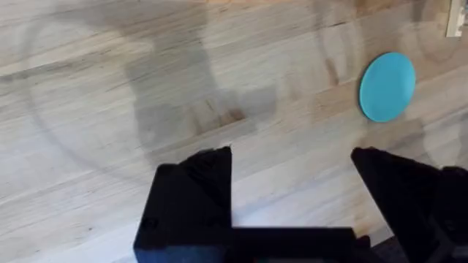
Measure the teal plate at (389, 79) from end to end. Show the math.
Physical span ~ 11.7 cm
Edge pixels: (371, 119), (403, 54)
Span in pixels = sqrt((403 - 371)**2 + (119 - 54)**2) = 72 px
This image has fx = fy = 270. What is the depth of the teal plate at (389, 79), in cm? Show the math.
Depth = focal length * physical span / span in pixels = 270 * 11.7 / 72 = 43.9 cm
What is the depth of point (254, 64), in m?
0.373
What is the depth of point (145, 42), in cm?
32.4
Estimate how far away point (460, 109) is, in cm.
52.8
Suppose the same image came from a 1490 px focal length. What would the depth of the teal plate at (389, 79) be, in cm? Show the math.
Depth = focal length * physical span / span in pixels = 1490 * 11.7 / 72 = 242.1 cm
